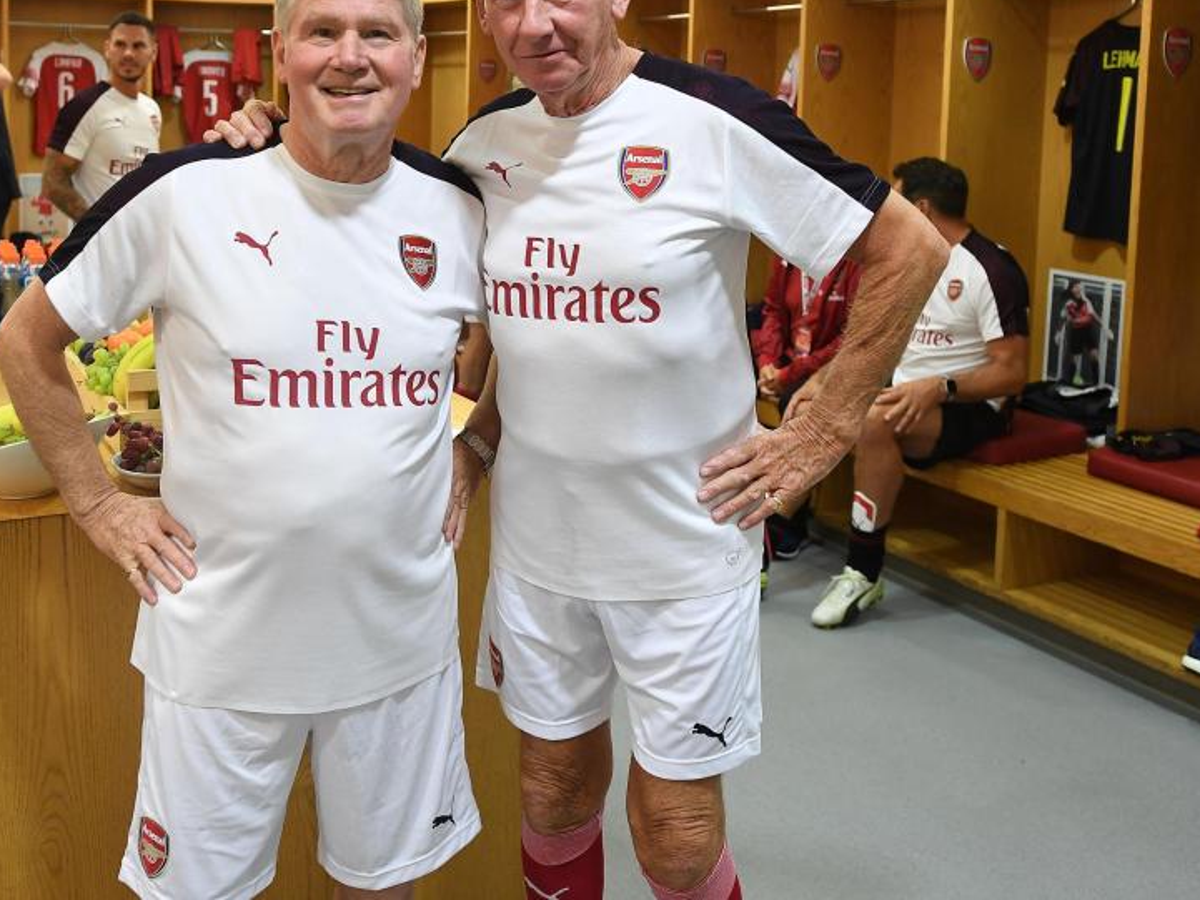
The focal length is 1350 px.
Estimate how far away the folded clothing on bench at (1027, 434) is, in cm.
439.8
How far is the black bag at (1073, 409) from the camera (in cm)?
469.7
